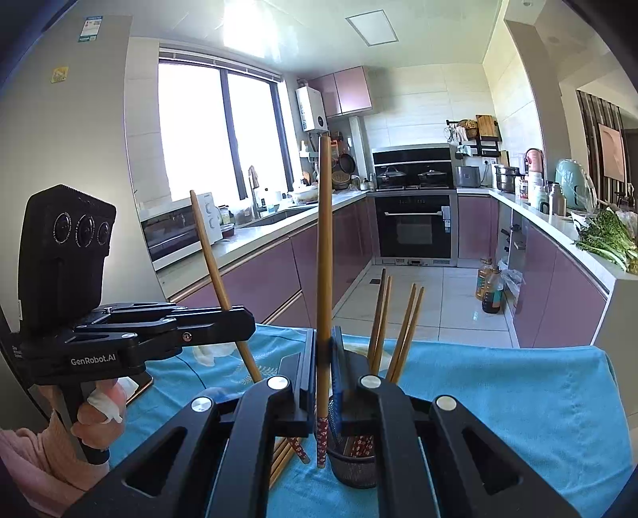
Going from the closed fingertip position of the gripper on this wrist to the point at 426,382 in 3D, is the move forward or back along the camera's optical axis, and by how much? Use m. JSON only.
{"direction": "forward", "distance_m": 0.176}

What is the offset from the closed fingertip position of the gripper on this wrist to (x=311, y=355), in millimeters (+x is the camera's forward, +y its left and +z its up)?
(-32, 5, 4)

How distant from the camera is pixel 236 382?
37.1cm

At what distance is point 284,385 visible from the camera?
77 millimetres

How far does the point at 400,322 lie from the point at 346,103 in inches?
90.47

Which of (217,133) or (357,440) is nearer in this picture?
(357,440)

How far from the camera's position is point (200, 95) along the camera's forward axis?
1274mm

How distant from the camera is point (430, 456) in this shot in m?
0.056

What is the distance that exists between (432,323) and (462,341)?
0.875 ft

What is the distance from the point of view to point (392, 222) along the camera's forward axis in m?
2.304

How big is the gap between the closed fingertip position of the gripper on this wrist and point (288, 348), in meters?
0.318

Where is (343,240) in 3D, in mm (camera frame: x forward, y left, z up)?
(1909, -181, 281)

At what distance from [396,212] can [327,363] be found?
7.713ft

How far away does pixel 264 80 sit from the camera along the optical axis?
5.919 feet

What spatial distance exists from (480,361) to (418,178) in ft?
7.584

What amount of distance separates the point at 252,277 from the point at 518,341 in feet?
4.780

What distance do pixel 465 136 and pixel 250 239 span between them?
242.7 centimetres

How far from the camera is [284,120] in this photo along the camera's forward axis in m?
2.106

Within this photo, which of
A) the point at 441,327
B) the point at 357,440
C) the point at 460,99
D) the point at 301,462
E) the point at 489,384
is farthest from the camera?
the point at 460,99

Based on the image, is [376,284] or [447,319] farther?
[376,284]

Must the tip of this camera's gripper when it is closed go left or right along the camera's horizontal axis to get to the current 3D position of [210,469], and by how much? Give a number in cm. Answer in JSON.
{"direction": "left", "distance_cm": 3.4}

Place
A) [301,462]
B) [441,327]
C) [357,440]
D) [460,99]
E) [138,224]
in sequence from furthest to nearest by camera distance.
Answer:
[460,99] → [441,327] → [138,224] → [301,462] → [357,440]

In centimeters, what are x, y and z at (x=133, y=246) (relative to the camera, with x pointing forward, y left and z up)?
(47.7, 46.7, 7.4)

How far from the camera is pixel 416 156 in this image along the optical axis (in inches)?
88.67

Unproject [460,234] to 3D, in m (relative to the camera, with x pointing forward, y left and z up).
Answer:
(2.031, -1.325, 0.388)

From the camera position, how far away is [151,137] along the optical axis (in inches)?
36.46
